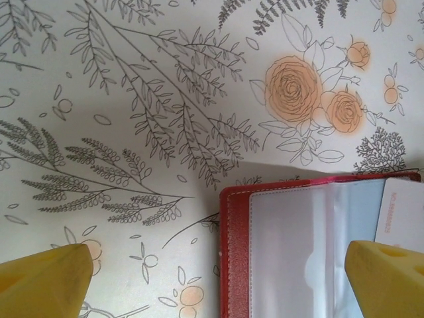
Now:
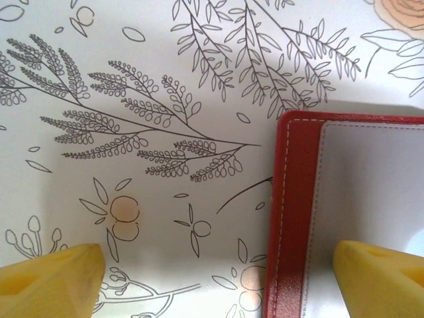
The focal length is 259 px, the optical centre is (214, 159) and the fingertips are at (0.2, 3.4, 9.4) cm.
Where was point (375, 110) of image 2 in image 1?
[269, 171]
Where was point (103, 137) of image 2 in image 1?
[74, 195]
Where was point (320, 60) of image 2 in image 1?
[233, 139]
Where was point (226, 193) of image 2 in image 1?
[169, 233]
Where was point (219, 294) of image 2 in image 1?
[164, 311]
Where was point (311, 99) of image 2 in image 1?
[227, 165]
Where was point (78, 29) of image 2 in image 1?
[58, 115]
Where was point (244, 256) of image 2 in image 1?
[182, 279]
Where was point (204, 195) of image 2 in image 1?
[153, 235]
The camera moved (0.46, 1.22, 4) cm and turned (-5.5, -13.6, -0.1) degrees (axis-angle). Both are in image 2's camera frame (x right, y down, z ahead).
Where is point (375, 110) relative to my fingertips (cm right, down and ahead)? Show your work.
Match in image 1: (269, 171)
Lens distortion: small
With the camera's turn undone = (269, 171) rotated by (5.5, 13.6, 0.1) degrees = (338, 146)
Parallax in x = 338 - 375 = -37 px
Pixels from centre = 338 - 214 = 124 px
Depth = (focal length * move right - pixels from centre * move ahead) / parallax = (259 * 0.46 - 124 * 4) / (-37) = (119.14 - 496) / (-37) = -376.86 / (-37) = 10.2 cm
Right of the camera = (x - centre x) * depth / focal length = (375 - 214) * 10.2 / 259 = 6.3 cm
Down from the camera = (y - centre y) * depth / focal length = (110 - 159) * 10.2 / 259 = -1.9 cm
From the fingertips = (right, down, depth) - fingertips = (6.3, -1.9, 10.2) - (0.2, 3.4, 9.4) = (6.1, -5.3, 0.8) cm
Between the fingers? no
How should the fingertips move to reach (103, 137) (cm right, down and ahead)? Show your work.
Match in image 1: (74, 195)
Lens distortion: small
With the camera's turn undone = (74, 195) rotated by (5.5, 13.6, 0.1) degrees = (146, 168)
Parallax in x = 146 - 103 = 43 px
Pixels from centre = 146 - 214 = -68 px
Depth = (focal length * move right - pixels from centre * move ahead) / parallax = (259 * 0.46 - (-68) * 4) / 43 = (119.14 - (-272)) / 43 = 391.14 / 43 = 9.1 cm
Right of the camera = (x - centre x) * depth / focal length = (103 - 214) * 9.1 / 259 = -3.9 cm
Down from the camera = (y - centre y) * depth / focal length = (137 - 159) * 9.1 / 259 = -0.8 cm
From the fingertips = (right, down, depth) - fingertips = (-3.9, -0.8, 9.1) - (0.2, 3.4, 9.4) = (-4.1, -4.2, -0.3) cm
Between the fingers? no
